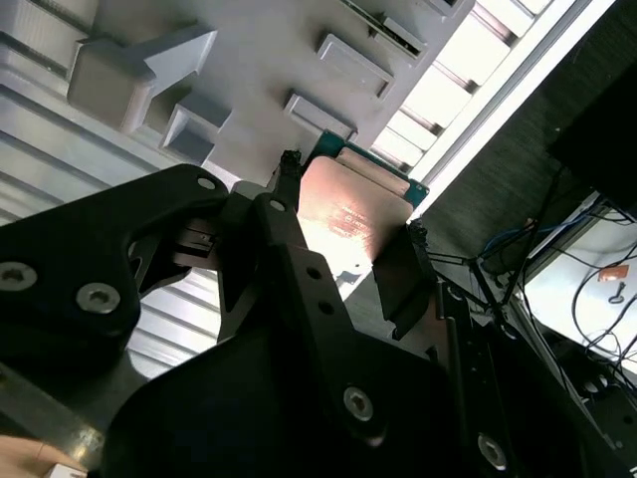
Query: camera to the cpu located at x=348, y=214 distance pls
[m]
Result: Approximately 0.145 metres.
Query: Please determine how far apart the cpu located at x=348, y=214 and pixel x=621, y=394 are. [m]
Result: Straight line: 2.111 metres.
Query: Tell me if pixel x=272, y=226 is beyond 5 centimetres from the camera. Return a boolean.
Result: True
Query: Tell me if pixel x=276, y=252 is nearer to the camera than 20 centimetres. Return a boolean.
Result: True
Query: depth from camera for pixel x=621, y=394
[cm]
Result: The depth is 167.0 centimetres.
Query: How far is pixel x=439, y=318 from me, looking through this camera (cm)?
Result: 10.3 centimetres or so.
